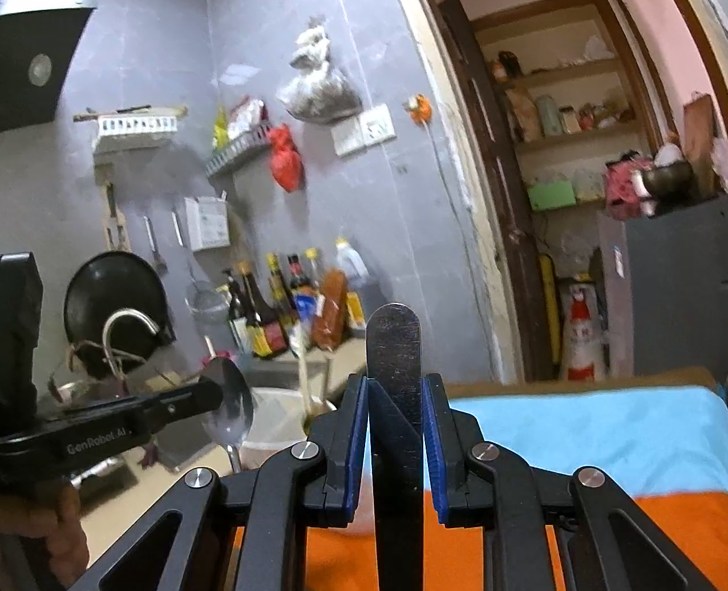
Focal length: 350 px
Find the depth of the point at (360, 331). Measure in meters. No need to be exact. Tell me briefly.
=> It's about 0.88m away.
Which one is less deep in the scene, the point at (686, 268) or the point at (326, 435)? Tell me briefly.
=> Should be the point at (326, 435).
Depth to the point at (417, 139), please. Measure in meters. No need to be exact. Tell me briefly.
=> About 0.75m.
